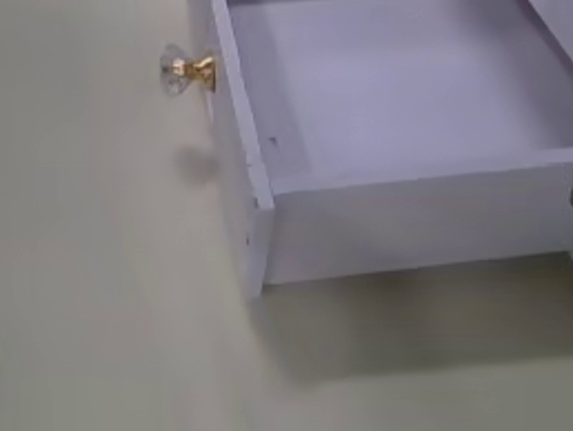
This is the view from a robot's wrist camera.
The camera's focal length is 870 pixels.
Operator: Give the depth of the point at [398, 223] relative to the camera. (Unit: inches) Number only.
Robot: 10.0
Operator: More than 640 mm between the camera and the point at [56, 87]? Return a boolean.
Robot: false
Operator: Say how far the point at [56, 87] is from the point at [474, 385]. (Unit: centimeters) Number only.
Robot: 17.9
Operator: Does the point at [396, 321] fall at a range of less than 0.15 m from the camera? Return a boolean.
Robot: false
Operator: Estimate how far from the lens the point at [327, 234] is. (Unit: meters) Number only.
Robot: 0.254
